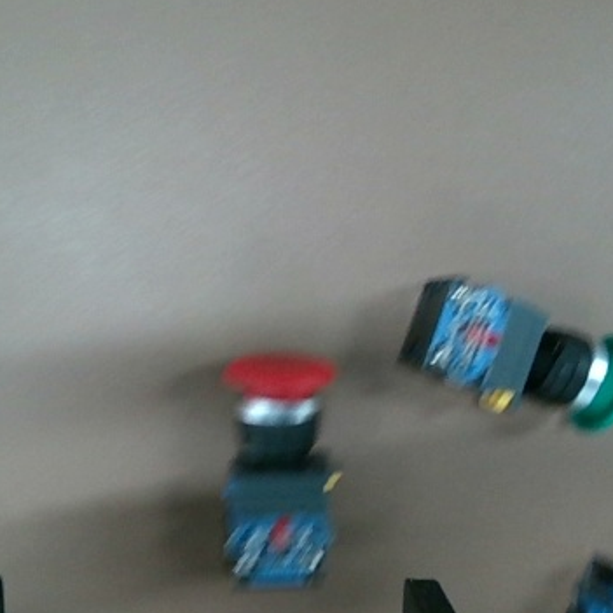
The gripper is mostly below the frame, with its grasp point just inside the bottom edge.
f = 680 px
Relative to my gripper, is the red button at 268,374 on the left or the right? Right
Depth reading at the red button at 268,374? ~9.4 inches
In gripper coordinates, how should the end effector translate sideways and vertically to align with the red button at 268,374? 0.7 inches to the right, 1.7 inches up
